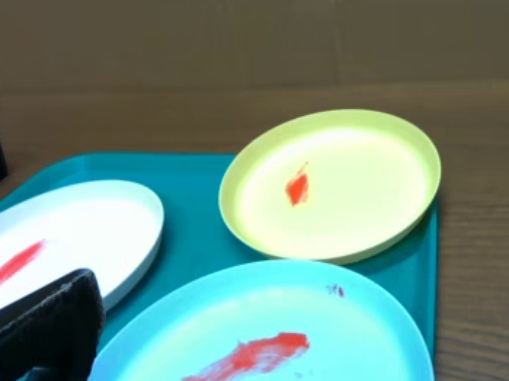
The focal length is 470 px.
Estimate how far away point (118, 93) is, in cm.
73.7
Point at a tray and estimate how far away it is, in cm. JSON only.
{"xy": [201, 249], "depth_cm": 37.4}
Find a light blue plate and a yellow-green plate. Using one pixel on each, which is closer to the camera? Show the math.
Light blue plate: at (275, 323), depth ≈ 28.7 cm
Yellow-green plate: at (330, 183), depth ≈ 41.4 cm
Comparison: 28.7 < 41.4
Closer to the camera: light blue plate
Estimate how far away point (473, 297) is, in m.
0.300
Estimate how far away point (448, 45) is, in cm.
60.9
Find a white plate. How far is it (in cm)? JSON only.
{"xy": [87, 226], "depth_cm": 42.1}
